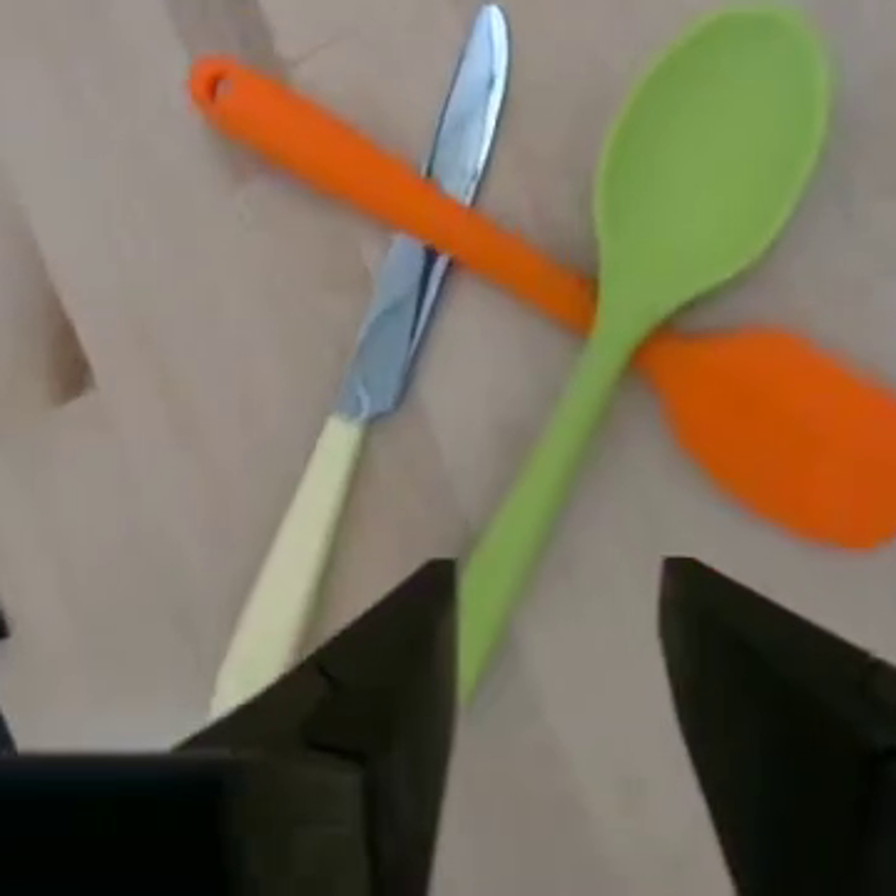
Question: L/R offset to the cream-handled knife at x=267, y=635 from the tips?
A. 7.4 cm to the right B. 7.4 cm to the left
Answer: B.

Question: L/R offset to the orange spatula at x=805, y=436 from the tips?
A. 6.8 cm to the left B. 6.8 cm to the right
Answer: B.

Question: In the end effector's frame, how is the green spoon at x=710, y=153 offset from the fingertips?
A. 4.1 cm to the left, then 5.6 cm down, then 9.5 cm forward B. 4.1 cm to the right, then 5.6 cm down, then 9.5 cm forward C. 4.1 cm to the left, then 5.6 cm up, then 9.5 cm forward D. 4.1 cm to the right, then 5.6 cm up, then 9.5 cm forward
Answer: D.

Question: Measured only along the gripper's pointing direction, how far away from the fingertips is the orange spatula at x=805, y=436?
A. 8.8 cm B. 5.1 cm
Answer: A.

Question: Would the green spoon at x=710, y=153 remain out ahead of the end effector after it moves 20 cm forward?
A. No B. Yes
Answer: A.

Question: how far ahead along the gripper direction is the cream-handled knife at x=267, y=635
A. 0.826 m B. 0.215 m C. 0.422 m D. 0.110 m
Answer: D.

